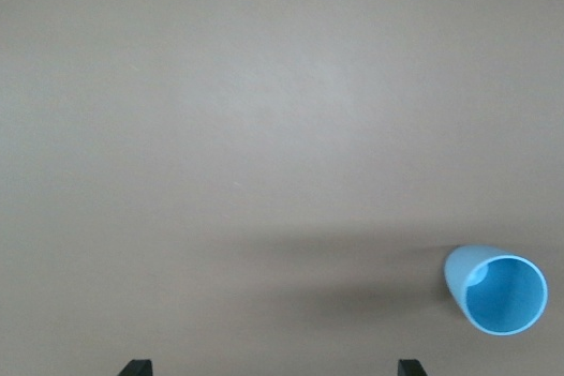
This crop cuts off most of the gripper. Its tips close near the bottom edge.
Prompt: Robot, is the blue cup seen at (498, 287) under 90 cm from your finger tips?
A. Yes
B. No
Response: A

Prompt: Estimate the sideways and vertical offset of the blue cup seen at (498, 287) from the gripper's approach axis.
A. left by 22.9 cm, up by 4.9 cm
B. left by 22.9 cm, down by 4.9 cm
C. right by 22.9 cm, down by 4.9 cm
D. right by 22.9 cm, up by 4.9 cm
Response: C

